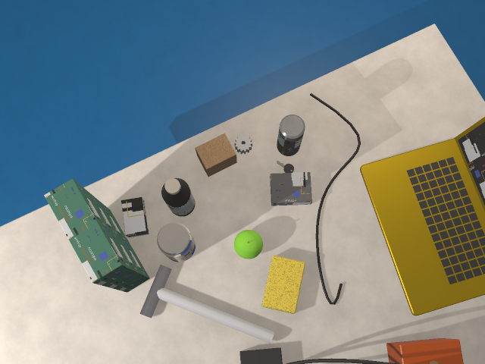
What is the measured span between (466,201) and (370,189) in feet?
0.70

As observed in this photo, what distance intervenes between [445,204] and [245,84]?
1.20m

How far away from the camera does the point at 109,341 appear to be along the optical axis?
3.952 feet

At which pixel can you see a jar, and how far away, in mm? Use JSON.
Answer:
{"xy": [176, 242], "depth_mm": 1138}

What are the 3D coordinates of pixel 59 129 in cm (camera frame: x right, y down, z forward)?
(-72.3, -20.8, 225.1)

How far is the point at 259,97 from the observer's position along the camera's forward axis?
2.27 meters

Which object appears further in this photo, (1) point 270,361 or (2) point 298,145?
(2) point 298,145

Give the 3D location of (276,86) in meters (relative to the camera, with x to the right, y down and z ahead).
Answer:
(0.135, -0.382, 2.285)

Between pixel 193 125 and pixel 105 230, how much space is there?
127.0cm

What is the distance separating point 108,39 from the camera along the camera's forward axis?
2.34m

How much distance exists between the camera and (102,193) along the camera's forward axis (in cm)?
128.4

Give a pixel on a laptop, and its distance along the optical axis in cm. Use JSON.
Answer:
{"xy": [434, 218], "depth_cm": 124.8}

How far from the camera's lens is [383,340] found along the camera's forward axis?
1.20 metres

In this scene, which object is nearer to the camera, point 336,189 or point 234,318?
point 234,318

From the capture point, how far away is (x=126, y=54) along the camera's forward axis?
2327 mm

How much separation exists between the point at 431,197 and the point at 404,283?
0.20 m

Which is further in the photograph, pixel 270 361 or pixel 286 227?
pixel 286 227

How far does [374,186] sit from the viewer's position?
49.94 inches

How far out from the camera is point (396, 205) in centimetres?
125.8
